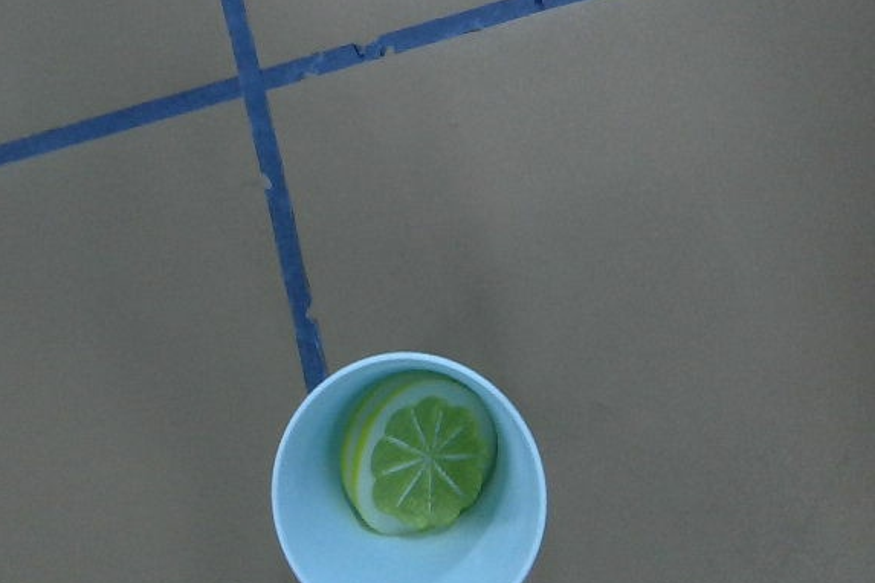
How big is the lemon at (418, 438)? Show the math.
True size ≈ 5.6 cm
Edge pixels: (418, 371), (418, 530)
Size in pixels = 530 - 371 = 159 px
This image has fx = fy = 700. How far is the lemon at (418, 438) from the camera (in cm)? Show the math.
Distance from the camera = focal length · true size / size in pixels = 700 · 5.6 / 159 = 24.7 cm
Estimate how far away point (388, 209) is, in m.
0.304
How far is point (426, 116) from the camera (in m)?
0.307
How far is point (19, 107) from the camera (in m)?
0.332
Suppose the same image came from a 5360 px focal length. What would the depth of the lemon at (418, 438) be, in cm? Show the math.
Distance from the camera = focal length · true size / size in pixels = 5360 · 5.6 / 159 = 188.8 cm
